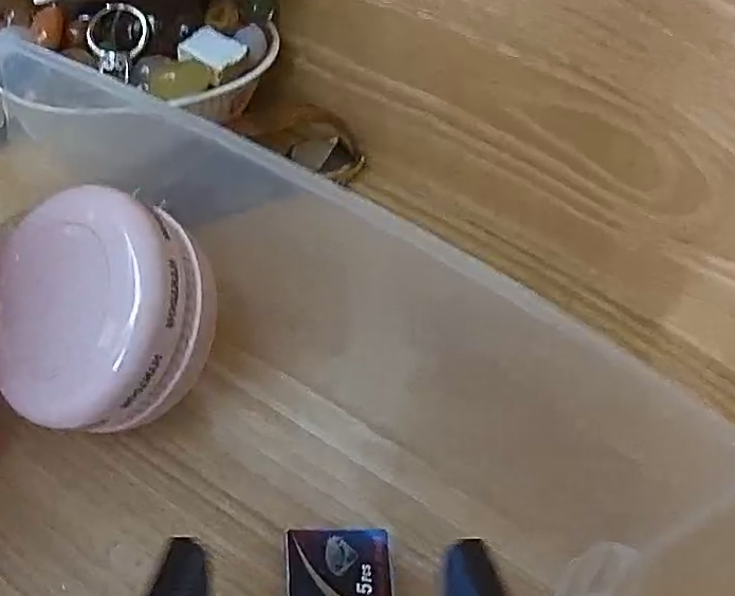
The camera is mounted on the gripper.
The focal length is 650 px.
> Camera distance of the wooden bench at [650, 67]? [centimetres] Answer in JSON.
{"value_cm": 19.9}
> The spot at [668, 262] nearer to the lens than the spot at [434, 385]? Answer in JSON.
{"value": false}
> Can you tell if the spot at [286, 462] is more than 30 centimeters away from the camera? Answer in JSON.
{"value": false}
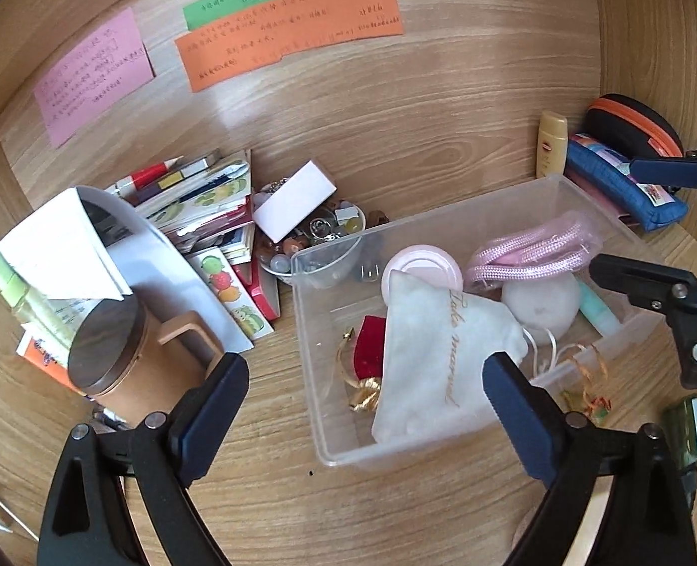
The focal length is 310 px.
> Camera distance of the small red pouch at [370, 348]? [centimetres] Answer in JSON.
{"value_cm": 23.1}
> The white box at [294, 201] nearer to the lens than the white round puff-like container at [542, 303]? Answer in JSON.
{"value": false}
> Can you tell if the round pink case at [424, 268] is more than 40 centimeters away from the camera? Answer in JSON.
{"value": false}
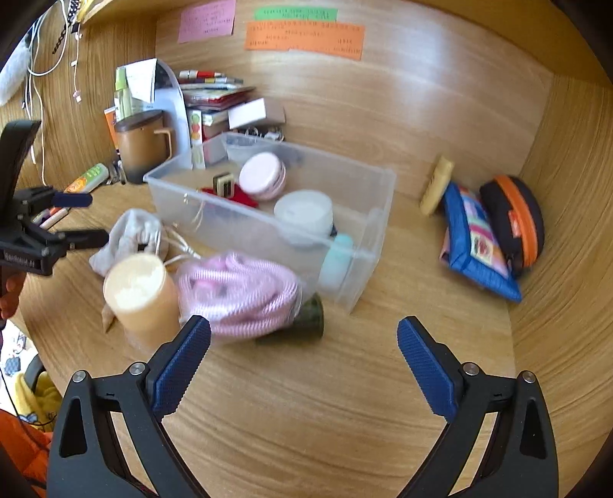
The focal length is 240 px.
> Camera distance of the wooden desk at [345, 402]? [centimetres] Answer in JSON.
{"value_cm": 15.8}
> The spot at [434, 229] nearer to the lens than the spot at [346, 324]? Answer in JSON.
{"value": false}
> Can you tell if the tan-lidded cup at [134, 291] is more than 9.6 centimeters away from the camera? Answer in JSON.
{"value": true}
